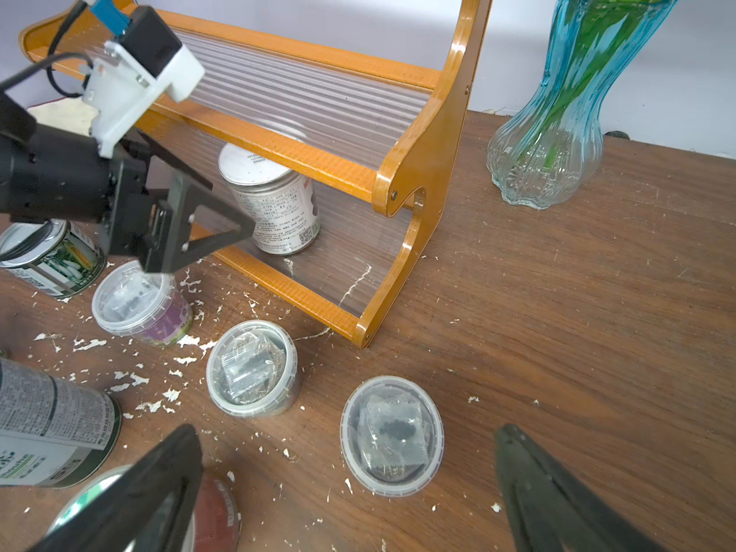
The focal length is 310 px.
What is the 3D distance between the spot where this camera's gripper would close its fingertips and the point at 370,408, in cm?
12.9

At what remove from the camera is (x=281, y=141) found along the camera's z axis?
0.23 metres

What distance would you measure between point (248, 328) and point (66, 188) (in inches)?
5.90

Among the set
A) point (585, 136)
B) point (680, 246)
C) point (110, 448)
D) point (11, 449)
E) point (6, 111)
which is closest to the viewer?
point (6, 111)

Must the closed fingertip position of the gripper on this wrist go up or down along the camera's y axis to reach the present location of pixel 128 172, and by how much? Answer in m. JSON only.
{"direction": "up", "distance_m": 0.114}

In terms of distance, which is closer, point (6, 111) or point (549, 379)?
point (6, 111)

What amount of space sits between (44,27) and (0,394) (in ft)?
1.34

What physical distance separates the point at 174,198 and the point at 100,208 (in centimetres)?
5.4

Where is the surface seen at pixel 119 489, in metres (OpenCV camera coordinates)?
(-0.055, 0.044, 0.065)

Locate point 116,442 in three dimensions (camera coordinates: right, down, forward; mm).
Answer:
(-229, 140, 266)

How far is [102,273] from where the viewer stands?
360 millimetres

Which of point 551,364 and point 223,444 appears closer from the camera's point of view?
point 223,444

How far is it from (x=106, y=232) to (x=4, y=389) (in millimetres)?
109

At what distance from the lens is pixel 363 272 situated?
34.8cm

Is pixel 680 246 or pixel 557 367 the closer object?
pixel 557 367

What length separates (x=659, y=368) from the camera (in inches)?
11.76

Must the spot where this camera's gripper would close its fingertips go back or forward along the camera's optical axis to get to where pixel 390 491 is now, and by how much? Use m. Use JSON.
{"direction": "forward", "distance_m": 0.100}

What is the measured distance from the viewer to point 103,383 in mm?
292

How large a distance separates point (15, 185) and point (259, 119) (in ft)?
0.53

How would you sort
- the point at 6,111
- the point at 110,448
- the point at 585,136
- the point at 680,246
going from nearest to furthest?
the point at 6,111 → the point at 110,448 → the point at 585,136 → the point at 680,246

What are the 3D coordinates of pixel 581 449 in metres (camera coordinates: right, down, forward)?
(0.170, 0.130, 0.266)

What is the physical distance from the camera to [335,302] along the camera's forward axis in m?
0.33

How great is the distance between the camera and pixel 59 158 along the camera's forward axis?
0.18 m

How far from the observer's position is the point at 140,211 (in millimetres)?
211

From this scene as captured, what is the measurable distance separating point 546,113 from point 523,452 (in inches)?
13.66

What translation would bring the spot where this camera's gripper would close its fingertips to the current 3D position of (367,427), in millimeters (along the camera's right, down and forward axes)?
(6, 48, 118)

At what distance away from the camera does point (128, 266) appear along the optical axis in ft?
0.93
